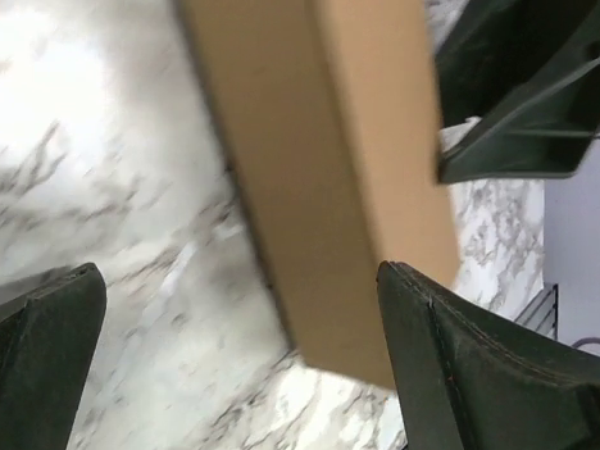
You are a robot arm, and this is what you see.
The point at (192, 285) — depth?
18.4 cm.
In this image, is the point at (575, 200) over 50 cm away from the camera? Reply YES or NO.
YES.
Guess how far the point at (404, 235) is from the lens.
20.0 cm.
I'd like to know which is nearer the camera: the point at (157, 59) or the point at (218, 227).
The point at (157, 59).
